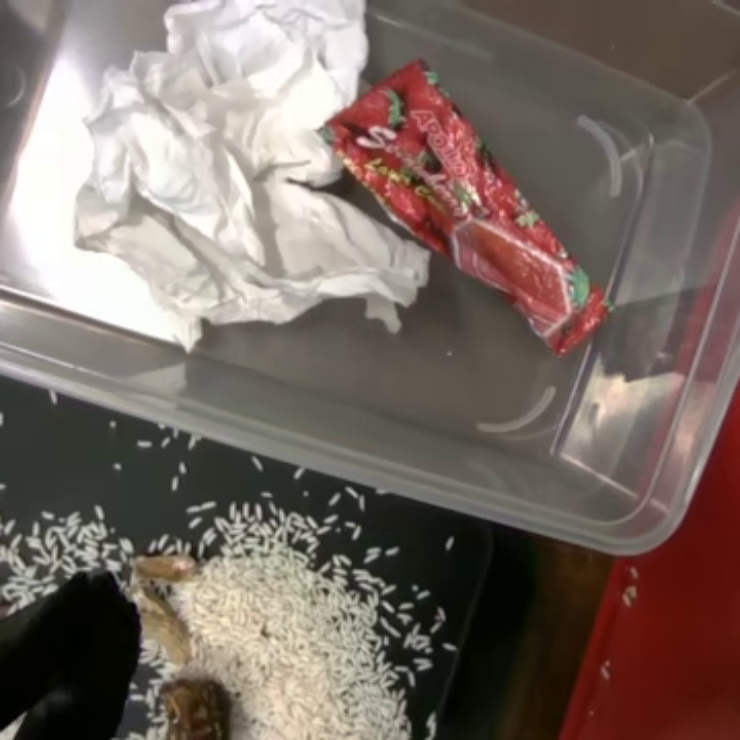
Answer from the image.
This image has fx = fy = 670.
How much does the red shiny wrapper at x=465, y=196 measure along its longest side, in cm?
I make the red shiny wrapper at x=465, y=196 about 13.5 cm.

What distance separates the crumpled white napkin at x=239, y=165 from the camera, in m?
Maybe 0.241 m.

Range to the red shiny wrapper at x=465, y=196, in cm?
It's about 27.6 cm away.

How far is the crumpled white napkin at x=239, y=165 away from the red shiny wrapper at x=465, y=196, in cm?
I'd say 8.9 cm.

